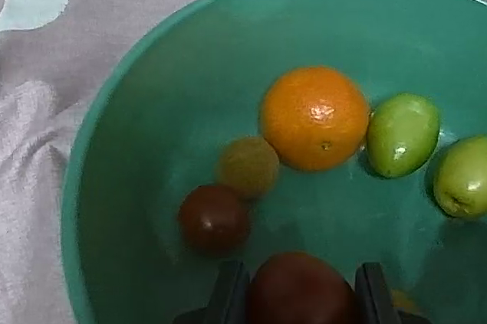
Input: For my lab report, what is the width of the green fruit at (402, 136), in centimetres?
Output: It's about 3.3 centimetres across.
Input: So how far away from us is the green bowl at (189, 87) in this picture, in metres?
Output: I'd say 0.174 metres.
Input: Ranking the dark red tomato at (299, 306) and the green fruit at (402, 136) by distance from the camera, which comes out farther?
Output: That's the green fruit.
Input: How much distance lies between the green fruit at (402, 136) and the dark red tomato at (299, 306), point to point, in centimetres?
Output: Somewhere around 11.6 centimetres.
